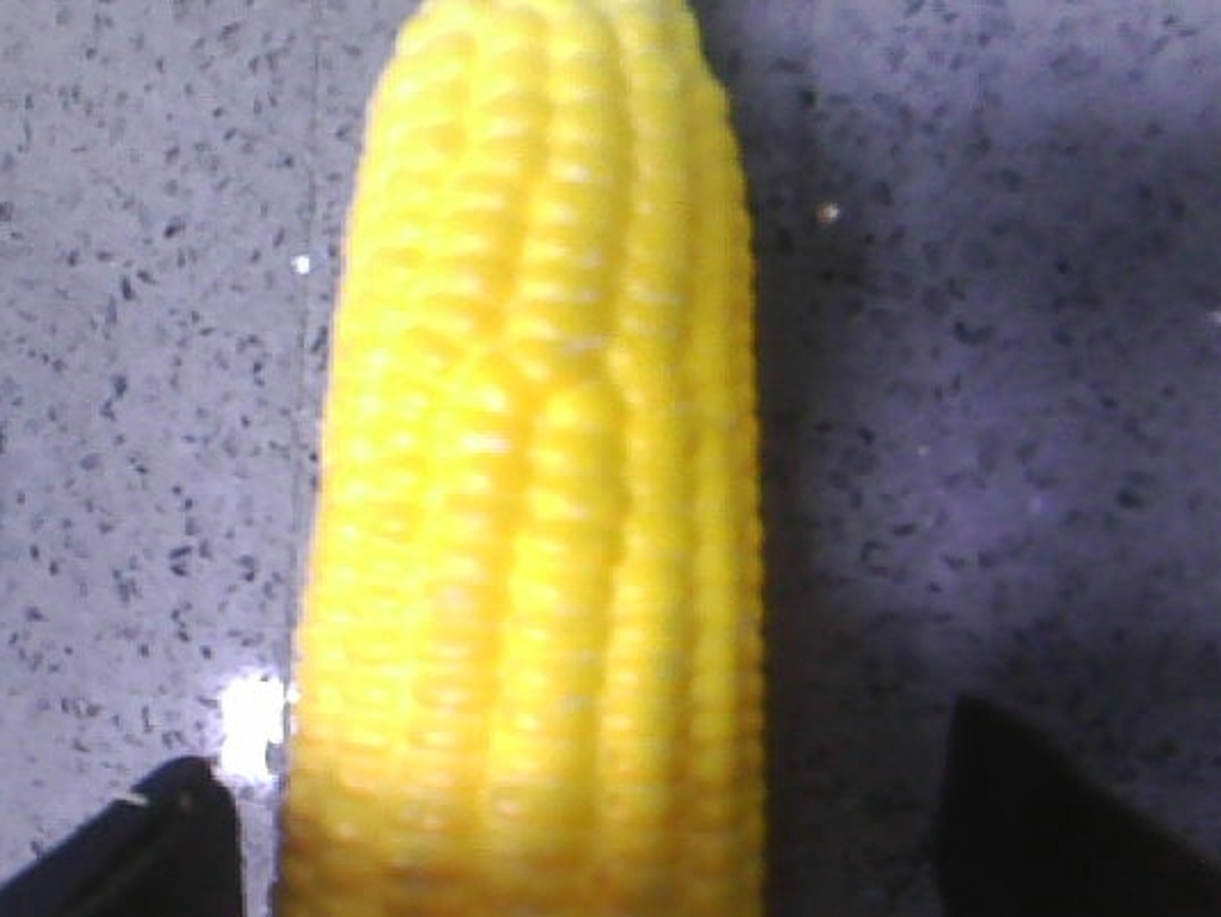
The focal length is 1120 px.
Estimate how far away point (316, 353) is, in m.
0.149
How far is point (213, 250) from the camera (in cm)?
15.3
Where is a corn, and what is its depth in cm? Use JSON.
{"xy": [520, 892], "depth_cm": 9.3}
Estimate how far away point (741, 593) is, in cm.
10.5
